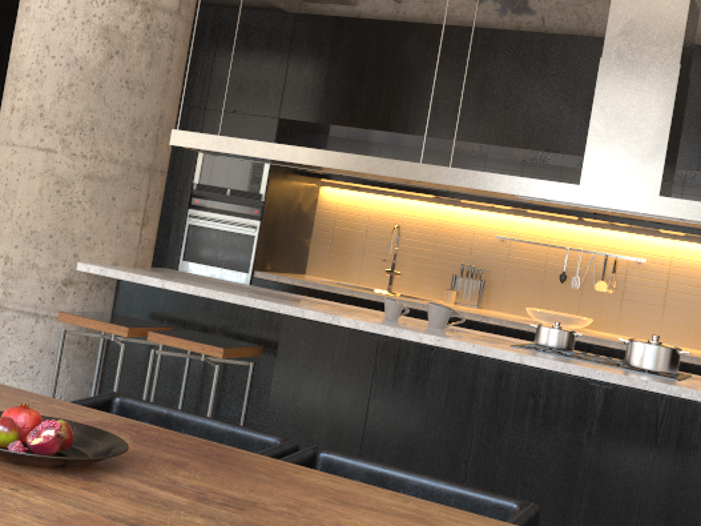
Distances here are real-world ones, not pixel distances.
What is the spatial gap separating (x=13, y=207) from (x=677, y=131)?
3.69m

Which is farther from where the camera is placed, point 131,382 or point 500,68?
point 500,68

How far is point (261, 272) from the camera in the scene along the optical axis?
9.29 metres

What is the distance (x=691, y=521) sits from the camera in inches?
211

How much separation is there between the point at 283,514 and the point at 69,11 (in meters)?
4.82

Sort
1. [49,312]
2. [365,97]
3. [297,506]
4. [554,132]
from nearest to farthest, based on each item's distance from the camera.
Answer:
[297,506] → [49,312] → [554,132] → [365,97]

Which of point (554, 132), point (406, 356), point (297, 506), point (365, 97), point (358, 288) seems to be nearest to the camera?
point (297, 506)

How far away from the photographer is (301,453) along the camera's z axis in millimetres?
3450

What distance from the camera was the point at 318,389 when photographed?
19.9 ft

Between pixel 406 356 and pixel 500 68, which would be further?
pixel 500 68

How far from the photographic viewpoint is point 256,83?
934 cm

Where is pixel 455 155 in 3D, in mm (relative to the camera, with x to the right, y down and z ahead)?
(859, -889, 9766)

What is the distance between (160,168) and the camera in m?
7.12

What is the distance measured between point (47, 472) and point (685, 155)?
6.38 metres

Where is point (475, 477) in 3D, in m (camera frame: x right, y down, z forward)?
(0.59, 1.01, 5.73)

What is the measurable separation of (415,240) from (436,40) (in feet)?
5.98

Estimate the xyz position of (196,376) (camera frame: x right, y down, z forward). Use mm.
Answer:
(-878, 641, 6701)

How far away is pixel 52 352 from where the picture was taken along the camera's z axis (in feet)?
22.2

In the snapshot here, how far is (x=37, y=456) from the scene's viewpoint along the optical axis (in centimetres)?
249

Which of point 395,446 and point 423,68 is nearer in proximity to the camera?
point 395,446

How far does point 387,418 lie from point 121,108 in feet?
7.94

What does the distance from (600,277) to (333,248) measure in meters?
2.25

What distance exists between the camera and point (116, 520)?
2284mm
